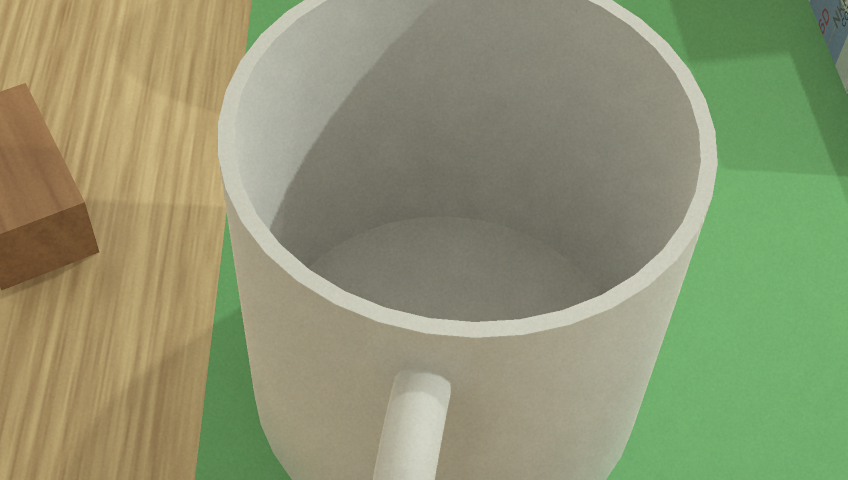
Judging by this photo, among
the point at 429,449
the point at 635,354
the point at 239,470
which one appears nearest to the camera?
the point at 429,449

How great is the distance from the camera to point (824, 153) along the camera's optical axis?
0.346 meters

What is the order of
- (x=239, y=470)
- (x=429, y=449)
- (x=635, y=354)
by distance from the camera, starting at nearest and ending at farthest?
(x=429, y=449) → (x=635, y=354) → (x=239, y=470)

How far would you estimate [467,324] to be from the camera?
0.206 meters

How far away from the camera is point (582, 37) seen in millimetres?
262

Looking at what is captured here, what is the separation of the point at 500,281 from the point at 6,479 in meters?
0.123

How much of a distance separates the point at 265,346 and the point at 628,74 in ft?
0.300

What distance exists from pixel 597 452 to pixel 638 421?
0.036m

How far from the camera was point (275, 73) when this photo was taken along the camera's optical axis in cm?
25.1

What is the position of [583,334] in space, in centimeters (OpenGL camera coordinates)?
(2.7, -1.6, -21.2)

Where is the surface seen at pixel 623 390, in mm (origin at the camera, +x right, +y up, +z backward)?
(39, -29, -245)

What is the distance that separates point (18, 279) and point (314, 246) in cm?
7.3

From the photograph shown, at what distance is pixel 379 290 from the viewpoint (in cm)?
30.9

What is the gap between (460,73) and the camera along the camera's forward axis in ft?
0.924

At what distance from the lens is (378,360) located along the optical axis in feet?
0.708

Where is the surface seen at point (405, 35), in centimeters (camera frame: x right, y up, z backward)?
(-0.4, 4.4, -27.0)

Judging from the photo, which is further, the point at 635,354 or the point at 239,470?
the point at 239,470

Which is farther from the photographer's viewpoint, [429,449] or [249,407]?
[249,407]

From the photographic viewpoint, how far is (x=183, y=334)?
0.305m

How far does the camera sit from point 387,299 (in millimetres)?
308

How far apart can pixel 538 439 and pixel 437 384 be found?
0.035 meters

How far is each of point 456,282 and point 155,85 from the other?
0.107m
